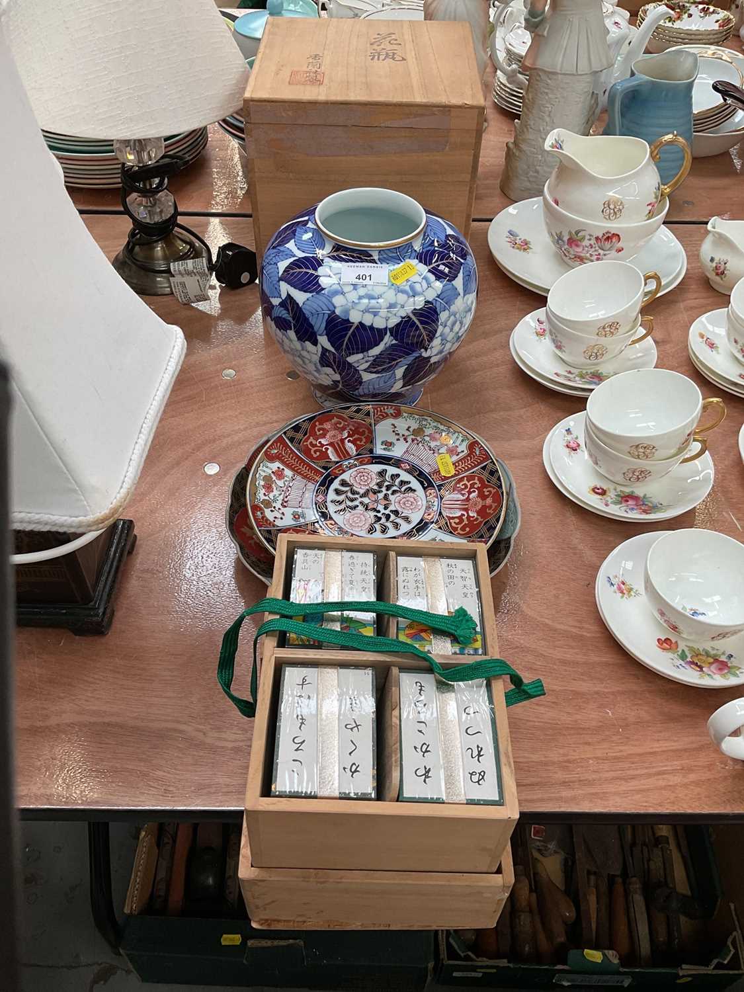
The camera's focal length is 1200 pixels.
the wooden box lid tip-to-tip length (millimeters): 202
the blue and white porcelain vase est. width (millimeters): 173
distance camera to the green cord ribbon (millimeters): 745
